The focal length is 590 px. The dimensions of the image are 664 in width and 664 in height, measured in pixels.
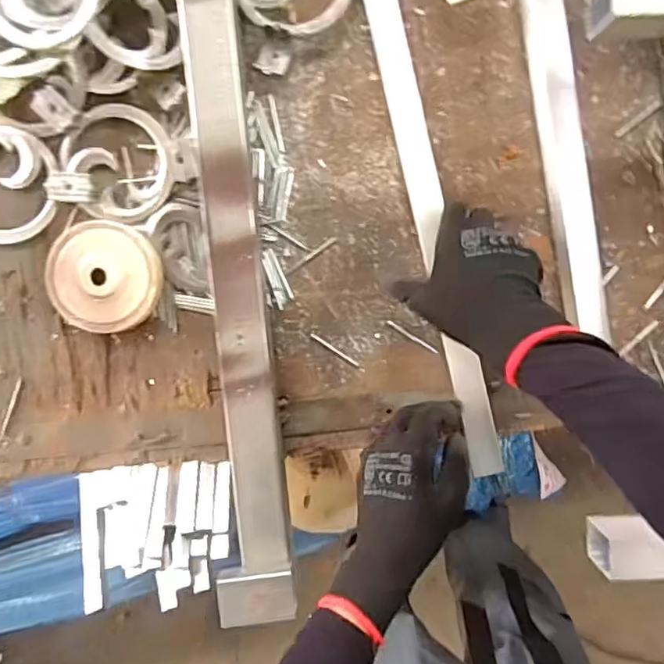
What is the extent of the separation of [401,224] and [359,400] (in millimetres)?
161

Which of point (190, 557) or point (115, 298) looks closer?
point (115, 298)

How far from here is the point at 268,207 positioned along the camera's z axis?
526 mm

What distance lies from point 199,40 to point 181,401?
30.2cm

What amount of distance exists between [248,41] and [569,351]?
1.213ft

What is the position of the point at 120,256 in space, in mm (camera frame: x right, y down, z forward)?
(-179, -65, 513)

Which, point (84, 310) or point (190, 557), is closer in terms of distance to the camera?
point (84, 310)

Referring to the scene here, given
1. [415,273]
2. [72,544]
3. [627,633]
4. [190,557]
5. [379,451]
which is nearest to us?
[379,451]

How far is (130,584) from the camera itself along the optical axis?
102.0cm

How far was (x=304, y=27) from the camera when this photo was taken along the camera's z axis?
1.613 feet

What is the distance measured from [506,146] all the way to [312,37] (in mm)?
190

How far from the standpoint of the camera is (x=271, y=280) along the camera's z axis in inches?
20.80

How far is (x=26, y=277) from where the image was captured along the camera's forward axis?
21.19 inches

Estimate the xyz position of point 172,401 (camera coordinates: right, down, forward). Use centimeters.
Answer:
(-14.2, 6.2, 53.7)

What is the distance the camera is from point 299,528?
73.5 cm

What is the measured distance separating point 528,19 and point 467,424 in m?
0.342

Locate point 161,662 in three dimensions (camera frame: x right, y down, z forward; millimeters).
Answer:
(-383, 747, 1372)

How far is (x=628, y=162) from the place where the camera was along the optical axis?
50.0cm

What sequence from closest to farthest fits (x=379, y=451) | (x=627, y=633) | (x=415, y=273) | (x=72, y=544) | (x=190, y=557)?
(x=379, y=451) < (x=415, y=273) < (x=190, y=557) < (x=72, y=544) < (x=627, y=633)

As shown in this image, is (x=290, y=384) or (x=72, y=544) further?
(x=72, y=544)

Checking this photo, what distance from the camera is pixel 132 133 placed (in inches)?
20.86

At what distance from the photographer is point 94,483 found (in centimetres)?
106.3

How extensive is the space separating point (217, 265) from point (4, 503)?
2.942 ft
